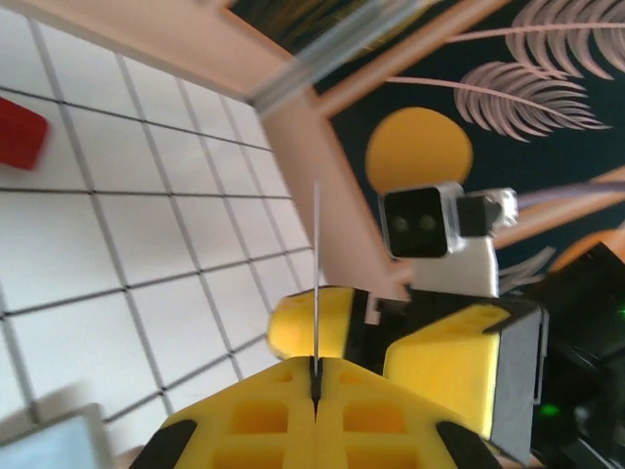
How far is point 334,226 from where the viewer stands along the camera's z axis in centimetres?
75.1

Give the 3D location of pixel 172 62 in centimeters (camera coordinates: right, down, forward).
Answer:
(-20.6, -26.0, 57.2)

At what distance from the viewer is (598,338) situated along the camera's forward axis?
21.5cm

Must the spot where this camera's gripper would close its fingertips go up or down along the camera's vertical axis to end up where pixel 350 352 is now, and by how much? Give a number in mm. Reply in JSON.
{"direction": "down", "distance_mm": 30}

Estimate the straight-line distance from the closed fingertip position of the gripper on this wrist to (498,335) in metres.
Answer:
0.073

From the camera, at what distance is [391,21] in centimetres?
68.5

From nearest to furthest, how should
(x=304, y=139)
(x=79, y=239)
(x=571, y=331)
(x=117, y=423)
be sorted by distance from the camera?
(x=571, y=331) < (x=117, y=423) < (x=79, y=239) < (x=304, y=139)

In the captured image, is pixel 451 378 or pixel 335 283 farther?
pixel 335 283

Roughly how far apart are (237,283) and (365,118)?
0.408 meters

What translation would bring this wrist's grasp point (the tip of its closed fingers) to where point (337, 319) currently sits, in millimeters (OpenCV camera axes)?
(13, 12, 120)

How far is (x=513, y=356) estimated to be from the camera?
0.137 meters

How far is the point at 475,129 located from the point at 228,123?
1.348ft

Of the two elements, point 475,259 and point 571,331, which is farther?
point 571,331

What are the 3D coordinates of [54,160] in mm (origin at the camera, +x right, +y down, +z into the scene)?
(-234, -69, 349)

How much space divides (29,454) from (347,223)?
1.903 feet

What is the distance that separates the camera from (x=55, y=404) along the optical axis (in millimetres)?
273

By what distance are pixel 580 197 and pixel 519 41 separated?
0.263m

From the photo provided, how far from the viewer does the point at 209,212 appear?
1.660ft

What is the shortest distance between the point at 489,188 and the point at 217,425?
2.166 ft

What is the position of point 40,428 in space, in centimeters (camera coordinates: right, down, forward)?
(-17.7, 12.6, 25.1)

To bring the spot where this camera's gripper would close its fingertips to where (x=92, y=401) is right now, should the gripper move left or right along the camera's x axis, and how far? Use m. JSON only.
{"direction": "left", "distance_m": 0.170}

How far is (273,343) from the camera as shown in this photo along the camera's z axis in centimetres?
19.1

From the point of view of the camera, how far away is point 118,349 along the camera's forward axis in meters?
0.329

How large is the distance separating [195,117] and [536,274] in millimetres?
579

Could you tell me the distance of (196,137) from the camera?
550 mm

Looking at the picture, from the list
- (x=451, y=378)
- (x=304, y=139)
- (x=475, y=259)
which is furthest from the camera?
(x=304, y=139)

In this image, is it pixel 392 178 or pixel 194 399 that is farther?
pixel 392 178
